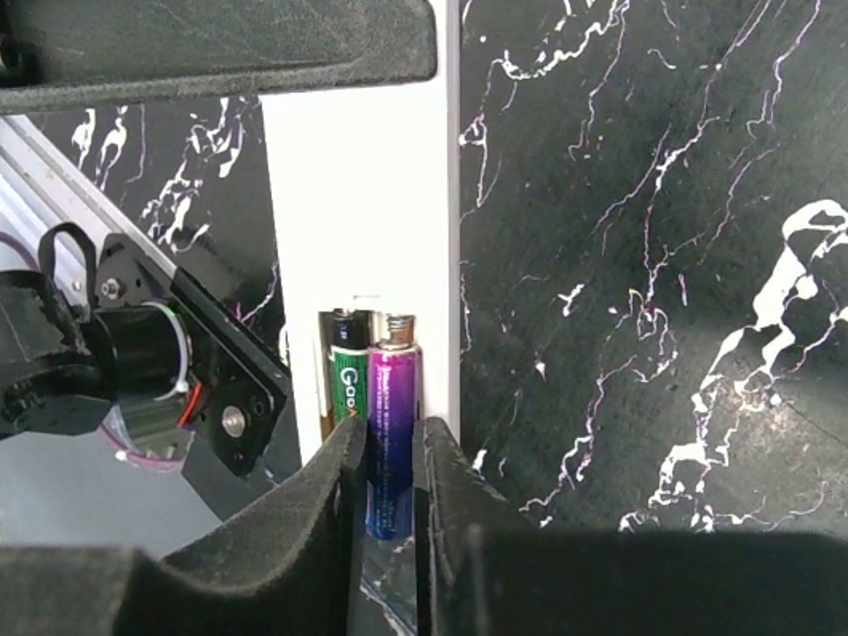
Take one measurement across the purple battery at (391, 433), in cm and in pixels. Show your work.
Real size ≈ 4.8 cm
Endpoints: (389, 541), (394, 317)
Size in pixels = √((394 − 389)² + (541 − 317)²) = 224 px
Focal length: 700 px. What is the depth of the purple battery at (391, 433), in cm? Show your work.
Distance = focal length × real size ÷ size in pixels = 700 × 4.8 ÷ 224 = 15.0 cm
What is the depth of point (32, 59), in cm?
11.9
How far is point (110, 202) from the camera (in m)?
0.499
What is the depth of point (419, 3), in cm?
11.2
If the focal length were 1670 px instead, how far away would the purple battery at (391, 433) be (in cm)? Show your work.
Distance = focal length × real size ÷ size in pixels = 1670 × 4.8 ÷ 224 = 35.8 cm
